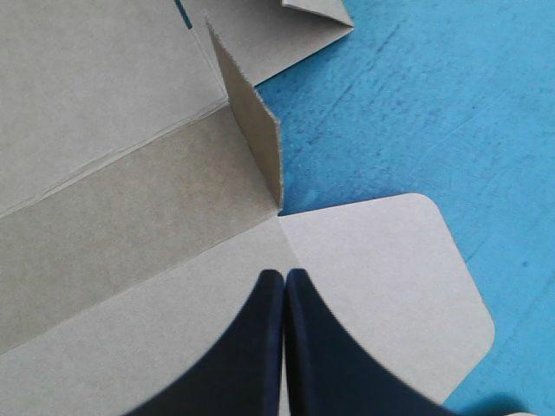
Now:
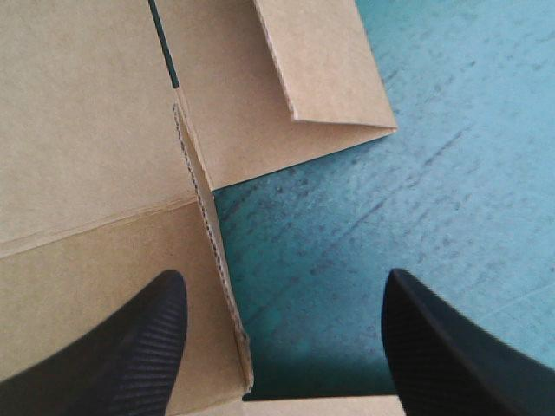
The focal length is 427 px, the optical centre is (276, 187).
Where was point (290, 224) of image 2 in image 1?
[289, 112]
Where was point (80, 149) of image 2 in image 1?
[128, 87]
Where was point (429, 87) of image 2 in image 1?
out of view
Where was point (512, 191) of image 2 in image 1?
[439, 60]
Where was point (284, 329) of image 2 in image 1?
[297, 185]
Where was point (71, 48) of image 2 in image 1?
[106, 14]
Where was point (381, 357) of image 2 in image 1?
[366, 189]
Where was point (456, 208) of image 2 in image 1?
[403, 78]
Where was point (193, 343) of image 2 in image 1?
[237, 205]
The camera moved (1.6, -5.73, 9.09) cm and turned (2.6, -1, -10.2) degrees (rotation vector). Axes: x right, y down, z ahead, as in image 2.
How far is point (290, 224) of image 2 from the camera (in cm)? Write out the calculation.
Match in image 1: (289, 112)
Lens distortion: small
With the camera's turn undone = (289, 112) rotated by (-2.6, 1, 10.2) degrees = (308, 136)
Shift in y = 136 - 224 = -88 px
Pixels from centre = 136 - 187 = -51 px
Depth = (focal length × move down - pixels from centre × move ahead) / shift = (427 × (-5.73) - (-51) × 9.09) / (-88) = (-2446.71 - (-463.59)) / (-88) = -1983.12 / (-88) = 22.5 cm
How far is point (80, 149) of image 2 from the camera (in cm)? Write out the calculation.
Match in image 1: (128, 87)
Lens distortion: small
With the camera's turn undone = (128, 87) rotated by (-2.6, 1, 10.2) degrees = (156, 84)
Shift in x = 156 - 80 = 76 px
Pixels from centre = 156 - 276 = -120 px
Depth = (focal length × move right - pixels from centre × move ahead) / shift = (427 × 1.6 - (-120) × 9.09) / 76 = (683.2 - (-1090.8)) / 76 = 1774 / 76 = 23.3 cm
